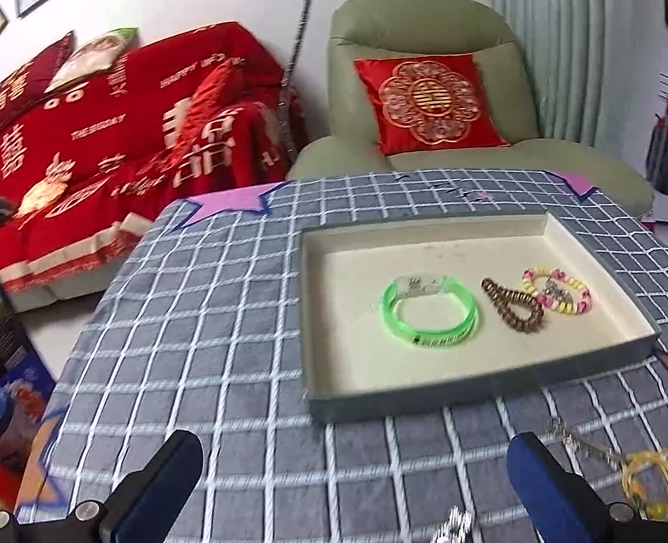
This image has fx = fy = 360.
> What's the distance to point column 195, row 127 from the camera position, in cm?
Approx. 99.4 cm
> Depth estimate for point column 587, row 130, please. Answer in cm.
Approx. 97.8 cm
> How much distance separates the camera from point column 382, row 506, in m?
Approx. 0.167 m
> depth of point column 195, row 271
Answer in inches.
Approx. 15.2 in
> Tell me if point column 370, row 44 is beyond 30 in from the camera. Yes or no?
Yes
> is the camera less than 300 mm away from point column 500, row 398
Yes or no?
Yes
